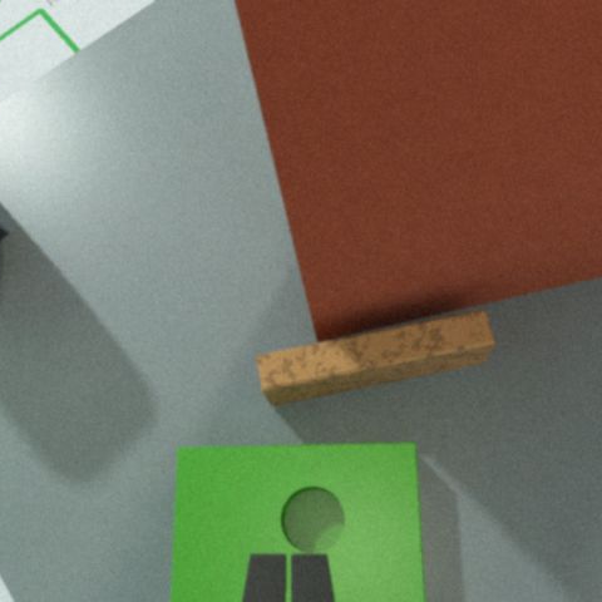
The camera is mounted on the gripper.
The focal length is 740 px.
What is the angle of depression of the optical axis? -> 70°.
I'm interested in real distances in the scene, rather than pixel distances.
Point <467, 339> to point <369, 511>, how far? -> 5.7 centimeters.
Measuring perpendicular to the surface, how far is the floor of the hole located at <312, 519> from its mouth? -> 1.1 centimeters.
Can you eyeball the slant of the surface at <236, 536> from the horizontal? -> 0°.
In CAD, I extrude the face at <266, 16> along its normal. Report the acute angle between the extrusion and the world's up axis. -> 90°.
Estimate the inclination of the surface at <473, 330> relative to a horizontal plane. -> 0°.
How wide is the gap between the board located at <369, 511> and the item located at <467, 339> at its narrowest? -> 1.5 centimeters.
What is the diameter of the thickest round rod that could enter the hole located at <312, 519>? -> 1.9 centimeters.
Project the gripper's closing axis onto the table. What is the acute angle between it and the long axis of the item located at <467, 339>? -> 11°.
